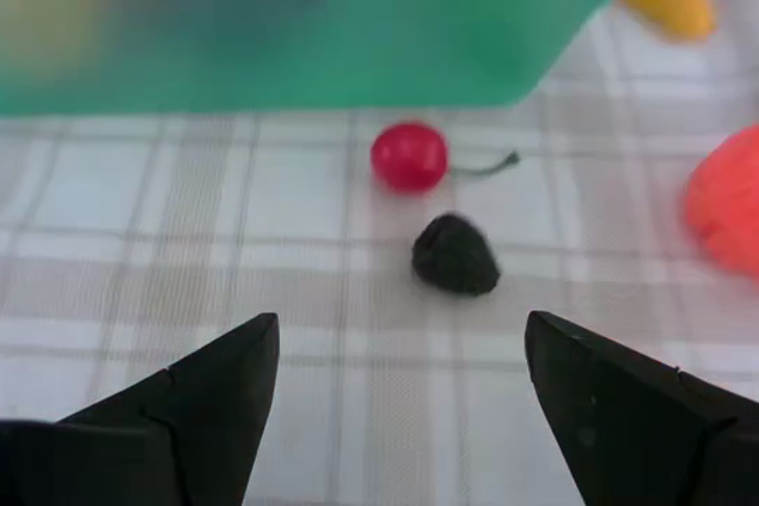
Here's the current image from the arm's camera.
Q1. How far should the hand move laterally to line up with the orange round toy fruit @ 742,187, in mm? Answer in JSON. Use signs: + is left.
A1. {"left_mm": -105}

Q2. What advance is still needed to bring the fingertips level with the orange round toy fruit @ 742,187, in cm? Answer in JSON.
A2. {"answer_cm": 3.6}

